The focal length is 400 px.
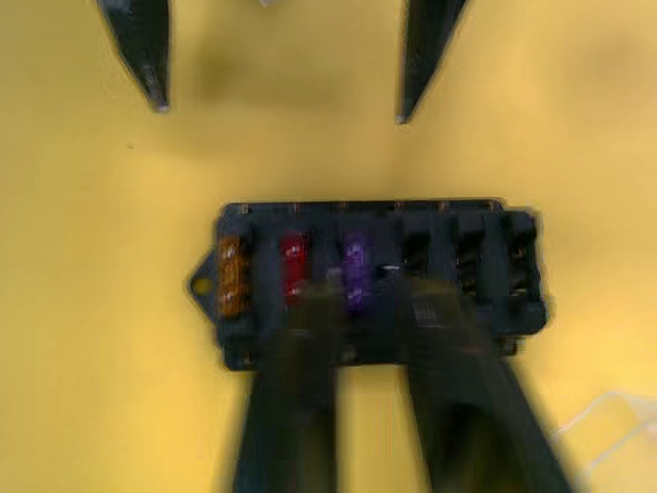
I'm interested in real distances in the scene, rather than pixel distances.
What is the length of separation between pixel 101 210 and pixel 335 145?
76 mm

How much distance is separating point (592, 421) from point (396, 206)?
3.52 inches

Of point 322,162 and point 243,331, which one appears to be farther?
point 322,162

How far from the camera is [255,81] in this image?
135 millimetres

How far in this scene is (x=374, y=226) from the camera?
0.116 metres

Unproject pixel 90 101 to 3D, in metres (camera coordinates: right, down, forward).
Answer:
(-0.075, -0.045, 0.127)

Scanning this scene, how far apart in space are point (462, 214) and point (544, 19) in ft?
0.301

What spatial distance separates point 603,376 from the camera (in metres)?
0.127

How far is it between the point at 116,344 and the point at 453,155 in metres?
0.121

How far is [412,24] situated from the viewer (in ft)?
0.328

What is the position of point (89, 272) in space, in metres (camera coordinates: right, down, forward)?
(-0.071, 0.009, 0.119)

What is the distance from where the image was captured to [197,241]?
0.125 meters

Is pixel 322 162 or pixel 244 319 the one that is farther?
pixel 322 162

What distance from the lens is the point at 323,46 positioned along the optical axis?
0.140 meters

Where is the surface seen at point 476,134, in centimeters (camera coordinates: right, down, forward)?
(5.1, -3.7, 13.8)

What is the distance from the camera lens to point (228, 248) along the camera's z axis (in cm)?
10.7

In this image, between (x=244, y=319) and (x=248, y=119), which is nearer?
(x=244, y=319)

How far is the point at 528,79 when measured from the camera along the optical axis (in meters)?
0.143

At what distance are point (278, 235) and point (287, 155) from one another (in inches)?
1.31

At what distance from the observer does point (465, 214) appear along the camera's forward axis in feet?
0.377

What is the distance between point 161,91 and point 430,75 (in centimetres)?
7.2
